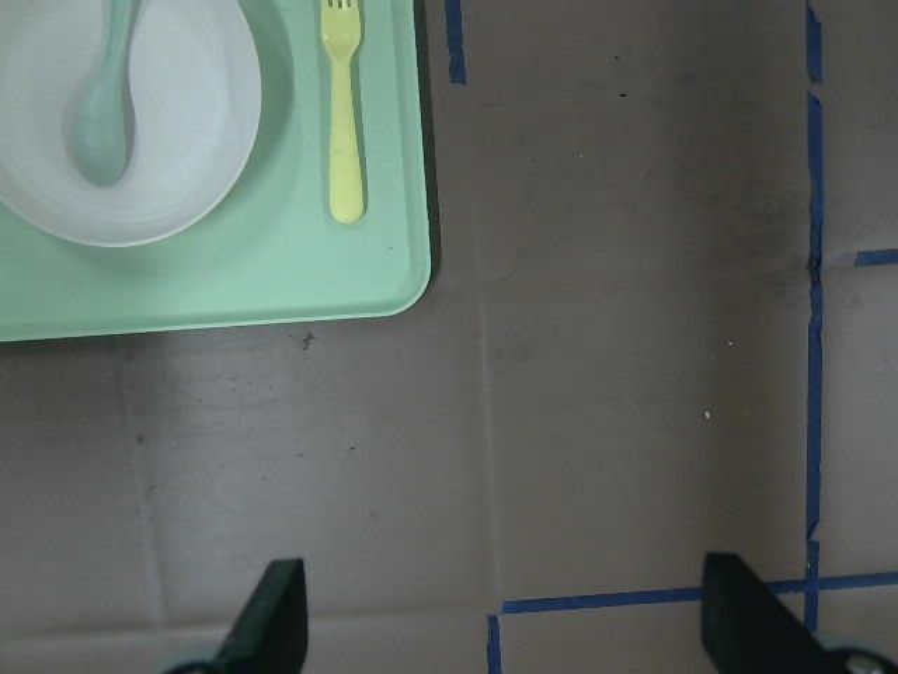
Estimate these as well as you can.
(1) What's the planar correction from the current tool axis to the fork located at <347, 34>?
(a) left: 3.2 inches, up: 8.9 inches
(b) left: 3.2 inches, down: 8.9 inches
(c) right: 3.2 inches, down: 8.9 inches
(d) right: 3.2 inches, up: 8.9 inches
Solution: (a) left: 3.2 inches, up: 8.9 inches
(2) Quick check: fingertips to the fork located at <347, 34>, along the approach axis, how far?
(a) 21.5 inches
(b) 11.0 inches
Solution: (b) 11.0 inches
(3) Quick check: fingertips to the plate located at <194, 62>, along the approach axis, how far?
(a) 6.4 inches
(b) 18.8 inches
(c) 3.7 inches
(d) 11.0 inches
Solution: (d) 11.0 inches
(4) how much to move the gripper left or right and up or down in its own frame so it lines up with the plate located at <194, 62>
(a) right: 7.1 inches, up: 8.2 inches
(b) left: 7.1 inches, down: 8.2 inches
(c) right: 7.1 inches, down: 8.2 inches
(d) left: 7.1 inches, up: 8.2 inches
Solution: (d) left: 7.1 inches, up: 8.2 inches
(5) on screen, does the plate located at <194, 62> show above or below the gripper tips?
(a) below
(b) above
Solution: (b) above
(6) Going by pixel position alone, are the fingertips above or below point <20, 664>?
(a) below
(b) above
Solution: (b) above
